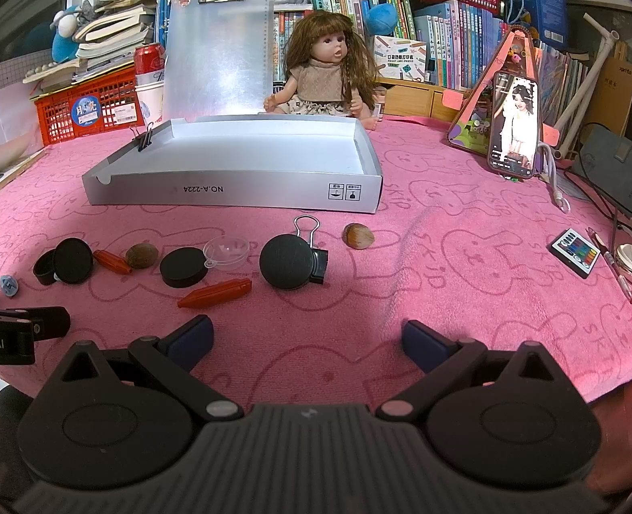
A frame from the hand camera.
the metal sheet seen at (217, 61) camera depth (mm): 487
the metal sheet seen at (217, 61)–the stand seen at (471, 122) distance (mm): 497
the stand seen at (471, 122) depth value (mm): 433
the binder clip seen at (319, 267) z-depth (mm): 186
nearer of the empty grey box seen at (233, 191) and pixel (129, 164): empty grey box seen at (233, 191)
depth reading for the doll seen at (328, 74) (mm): 487
